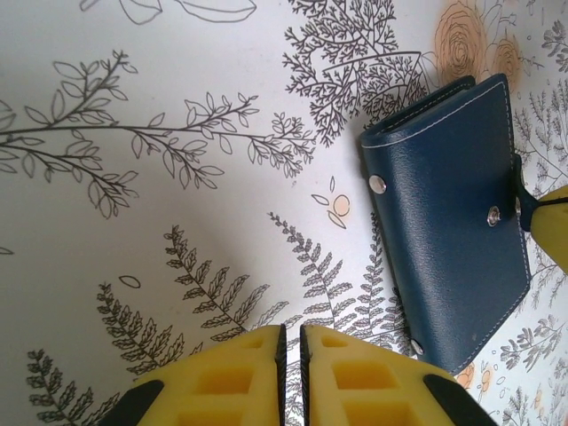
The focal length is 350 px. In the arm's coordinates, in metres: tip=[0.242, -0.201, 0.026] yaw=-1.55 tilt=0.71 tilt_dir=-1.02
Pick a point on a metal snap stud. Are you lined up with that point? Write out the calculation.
Metal snap stud: at (377, 184)
Where the gripper would land if lowered straight down: (267, 323)
Offset right in the image ≈ 0.038 m
Offset up in the image ≈ 0.040 m
Image right, in the arm's axes = (cos(yaw), sin(yaw)) = (cos(-1.55), sin(-1.55)) = (0.021, -1.000)
Image up, in the arm's axes = (-sin(yaw), cos(yaw)) = (1.000, 0.021)
Move = offset right × image right + offset up × image up = 0.038 × (0.021, -1.000) + 0.040 × (1.000, 0.021) = (0.041, -0.037) m
Target = tip + move = (0.242, -0.201) + (0.041, -0.037) = (0.283, -0.238) m
Distance to move = √(0.041² + (-0.037)²) = 0.055 m
Lined up (within 0.02 m)? 0.055 ≥ 0.02, so no
